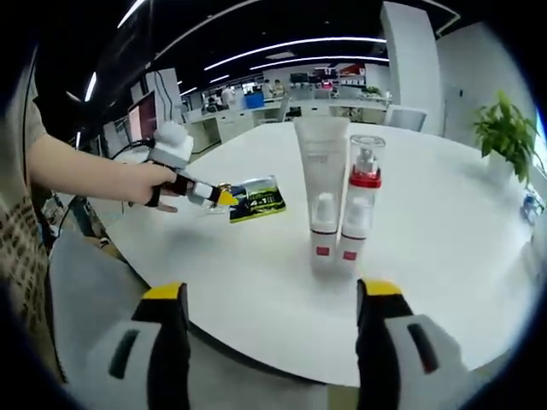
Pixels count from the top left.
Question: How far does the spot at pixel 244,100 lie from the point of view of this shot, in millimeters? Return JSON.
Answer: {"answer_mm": 2720}

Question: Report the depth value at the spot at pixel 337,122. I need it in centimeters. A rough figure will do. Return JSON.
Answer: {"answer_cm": 17}

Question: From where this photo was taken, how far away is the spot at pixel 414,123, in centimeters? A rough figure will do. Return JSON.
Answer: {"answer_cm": 87}

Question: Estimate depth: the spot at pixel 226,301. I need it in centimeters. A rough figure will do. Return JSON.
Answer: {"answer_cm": 21}

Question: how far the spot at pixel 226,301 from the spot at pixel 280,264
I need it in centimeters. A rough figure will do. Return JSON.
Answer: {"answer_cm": 10}

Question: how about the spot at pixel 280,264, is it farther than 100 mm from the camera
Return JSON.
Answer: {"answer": true}

